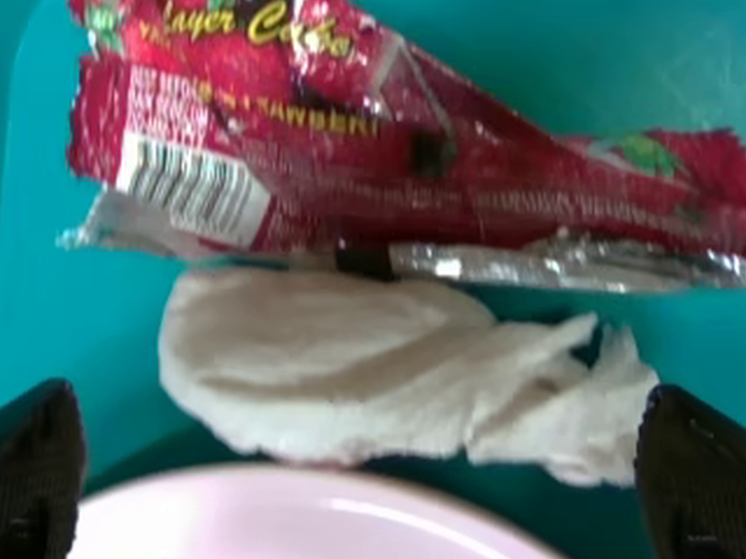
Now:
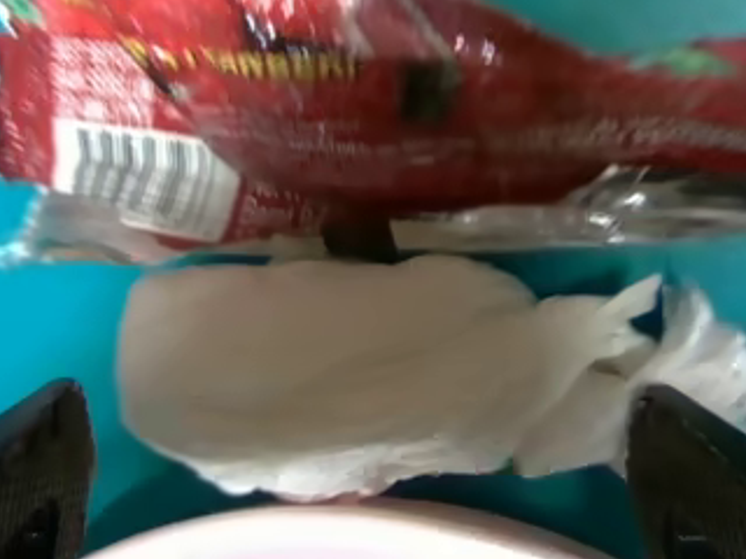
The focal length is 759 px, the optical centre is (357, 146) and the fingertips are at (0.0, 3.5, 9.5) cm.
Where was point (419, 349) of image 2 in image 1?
[402, 351]
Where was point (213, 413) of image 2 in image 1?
[233, 385]
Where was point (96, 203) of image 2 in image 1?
[150, 204]
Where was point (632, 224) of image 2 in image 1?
[577, 274]
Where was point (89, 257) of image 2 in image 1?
[139, 248]
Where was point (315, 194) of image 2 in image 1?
[332, 220]
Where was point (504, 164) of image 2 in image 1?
[483, 216]
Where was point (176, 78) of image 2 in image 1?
[232, 115]
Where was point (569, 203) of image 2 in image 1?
[531, 251]
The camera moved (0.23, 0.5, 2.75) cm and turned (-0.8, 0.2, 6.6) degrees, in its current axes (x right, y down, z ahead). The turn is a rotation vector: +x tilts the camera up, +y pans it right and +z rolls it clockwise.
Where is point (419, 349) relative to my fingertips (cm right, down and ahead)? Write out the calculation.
Match in image 1: (402, 351)
Lens distortion: small
With the camera's turn undone = (402, 351) rotated by (0.8, -0.2, -6.6) degrees = (422, 333)
Shift in y = 333 - 349 = -16 px
Pixels from centre = 333 - 146 = 187 px
Depth = (focal length * move down - pixels from centre * move ahead) / shift = (759 * 0.5 - 187 * 2.75) / (-16) = (379.5 - 514.25) / (-16) = -134.75 / (-16) = 8.4 cm
Right of the camera = (x - centre x) * depth / focal length = (419 - 357) * 8.4 / 759 = 0.7 cm
Down from the camera = (y - centre y) * depth / focal length = (349 - 146) * 8.4 / 759 = 2.2 cm
Offset = (right, down, depth) - fingertips = (0.7, 2.2, 8.4) - (0.0, 3.5, 9.5) = (0.7, -1.3, -1.1) cm
Between the fingers? maybe
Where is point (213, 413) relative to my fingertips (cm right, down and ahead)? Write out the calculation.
Match in image 1: (233, 385)
Lens distortion: small
With the camera's turn undone = (233, 385) rotated by (0.8, -0.2, -6.6) degrees = (258, 386)
Shift in x = 258 - 213 = 45 px
Pixels from centre = 258 - 357 = -99 px
Depth = (focal length * move right - pixels from centre * move ahead) / shift = (759 * 0.23 - (-99) * 2.75) / 45 = (174.57 - (-272.25)) / 45 = 446.82 / 45 = 9.9 cm
Right of the camera = (x - centre x) * depth / focal length = (213 - 357) * 9.9 / 759 = -1.9 cm
Down from the camera = (y - centre y) * depth / focal length = (413 - 146) * 9.9 / 759 = 3.5 cm
Offset = (right, down, depth) - fingertips = (-1.9, 3.5, 9.9) - (0.0, 3.5, 9.5) = (-1.9, 0.0, 0.4) cm
Between the fingers? yes
